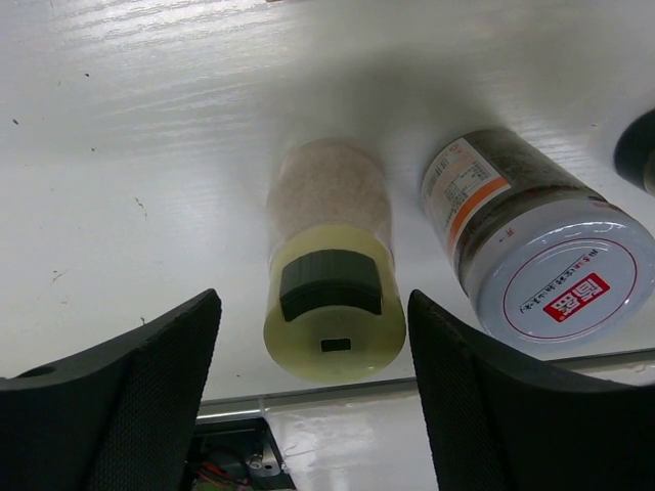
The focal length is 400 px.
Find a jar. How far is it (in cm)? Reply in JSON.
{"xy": [554, 265], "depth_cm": 13.1}
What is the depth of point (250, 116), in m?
0.20
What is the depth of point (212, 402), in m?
0.31
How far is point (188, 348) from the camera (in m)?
0.12
